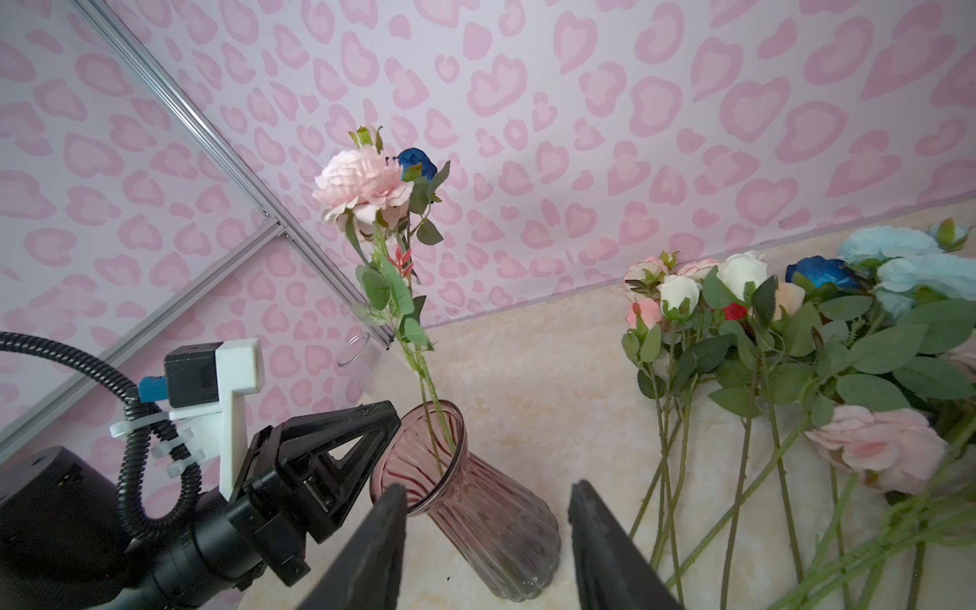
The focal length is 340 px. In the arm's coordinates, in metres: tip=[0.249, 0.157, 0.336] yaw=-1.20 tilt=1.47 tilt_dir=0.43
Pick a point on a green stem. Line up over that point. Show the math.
Green stem: pixel (791, 528)
Going straight down, the gripper lands: below the picture
Offset right in the picture ~ 0.118 m
Offset up in the picture ~ 0.090 m
Picture right, in the arm's axes = (cos(yaw), sin(yaw)) = (cos(-1.20), sin(-1.20)) = (0.362, -0.932)
Picture up, in the arm's axes = (-sin(yaw), cos(yaw)) = (0.932, 0.362)
Move = offset right * picture right + offset up * picture up = 0.118 * (0.362, -0.932) + 0.090 * (0.932, 0.362) = (0.127, -0.077) m
Goal = tip + move = (0.249, 0.157) + (0.127, -0.077) = (0.376, 0.080) m
Length of the move = sqrt(0.127**2 + (-0.077)**2) = 0.149 m
Already lined up (within 0.02 m)? 0.149 >= 0.02, so no
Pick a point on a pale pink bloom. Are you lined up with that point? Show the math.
Pale pink bloom: pixel (882, 437)
Going straight down, the gripper lands: below the picture
Offset right in the picture ~ 0.202 m
Offset up in the picture ~ 0.114 m
Picture right, in the arm's axes = (cos(yaw), sin(yaw)) = (cos(-1.20), sin(-1.20)) = (0.362, -0.932)
Picture up, in the arm's axes = (-sin(yaw), cos(yaw)) = (0.932, 0.362)
Move = offset right * picture right + offset up * picture up = 0.202 * (0.362, -0.932) + 0.114 * (0.932, 0.362) = (0.179, -0.147) m
Goal = tip + move = (0.249, 0.157) + (0.179, -0.147) = (0.428, 0.010) m
Length of the move = sqrt(0.179**2 + (-0.147)**2) = 0.232 m
Lined up (within 0.02 m)? 0.232 >= 0.02, so no
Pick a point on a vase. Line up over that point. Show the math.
Vase: pixel (499, 524)
Going straight down, the gripper lands: below the picture
Offset right in the picture ~ -0.110 m
Offset up in the picture ~ 0.111 m
Picture right, in the arm's axes = (cos(yaw), sin(yaw)) = (cos(-1.20), sin(-1.20)) = (0.362, -0.932)
Picture up, in the arm's axes = (-sin(yaw), cos(yaw)) = (0.932, 0.362)
Move = offset right * picture right + offset up * picture up = -0.110 * (0.362, -0.932) + 0.111 * (0.932, 0.362) = (0.064, 0.143) m
Goal = tip + move = (0.249, 0.157) + (0.064, 0.143) = (0.313, 0.300) m
Length of the move = sqrt(0.064**2 + 0.143**2) = 0.157 m
Already lined up (within 0.02 m)? 0.157 >= 0.02, so no
